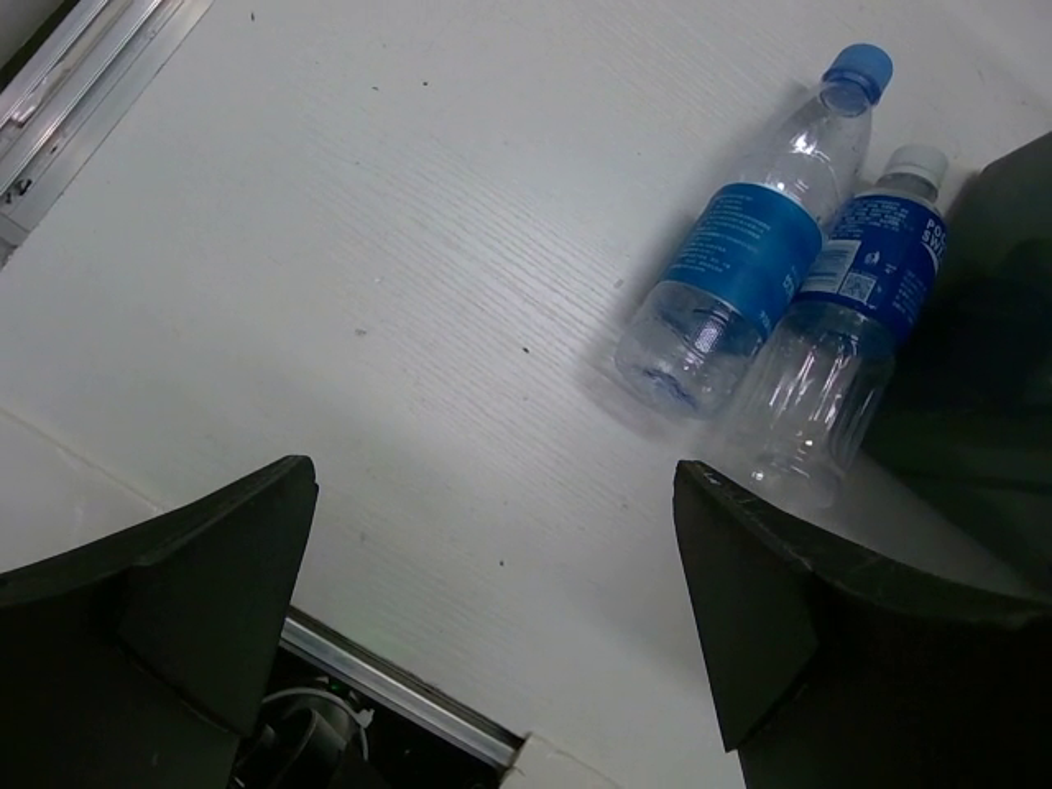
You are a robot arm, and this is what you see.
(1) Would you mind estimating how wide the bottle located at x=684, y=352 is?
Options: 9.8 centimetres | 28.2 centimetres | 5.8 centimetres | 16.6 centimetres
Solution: 5.8 centimetres
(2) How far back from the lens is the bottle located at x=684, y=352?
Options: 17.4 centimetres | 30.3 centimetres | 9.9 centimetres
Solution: 30.3 centimetres
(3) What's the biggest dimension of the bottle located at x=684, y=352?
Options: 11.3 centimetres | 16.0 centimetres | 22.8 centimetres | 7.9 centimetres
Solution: 22.8 centimetres
